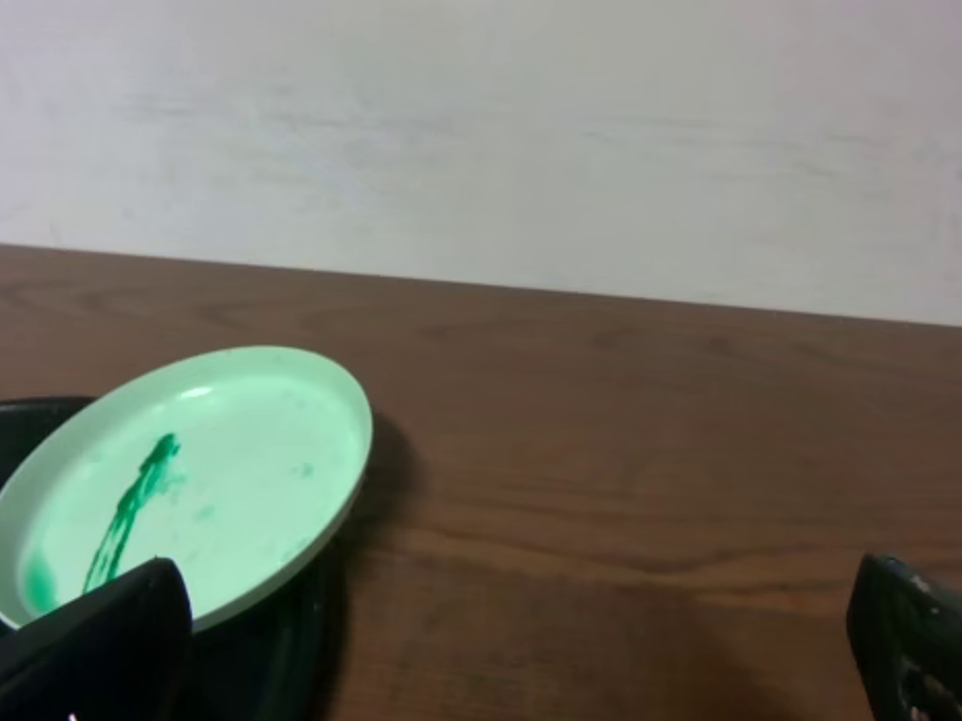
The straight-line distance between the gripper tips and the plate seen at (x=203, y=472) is 30.0 centimeters.
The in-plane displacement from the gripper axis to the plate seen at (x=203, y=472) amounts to 16.0 centimeters to the left and 12.3 centimeters down.
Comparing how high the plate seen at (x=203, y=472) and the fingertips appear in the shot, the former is higher.
